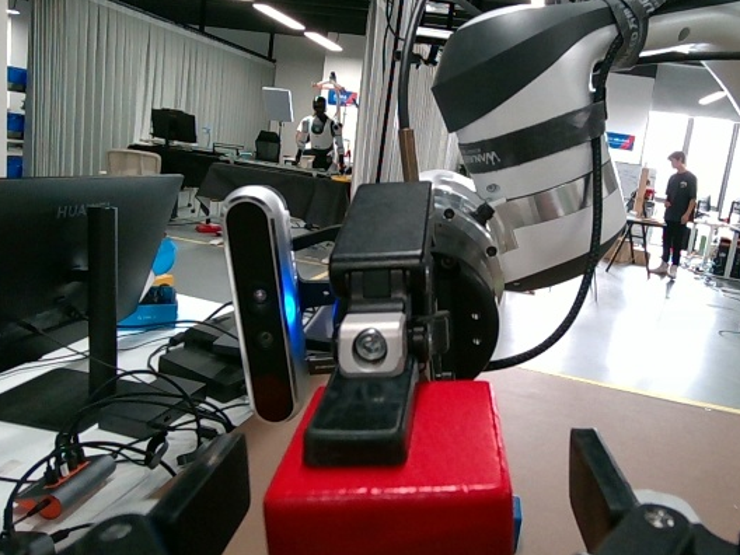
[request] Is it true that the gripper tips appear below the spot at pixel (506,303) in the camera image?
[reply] yes
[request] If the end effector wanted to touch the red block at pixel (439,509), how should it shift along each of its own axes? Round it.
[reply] 0.01 m to the right; 0.01 m down; 0.02 m back
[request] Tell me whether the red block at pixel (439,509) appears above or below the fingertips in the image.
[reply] below
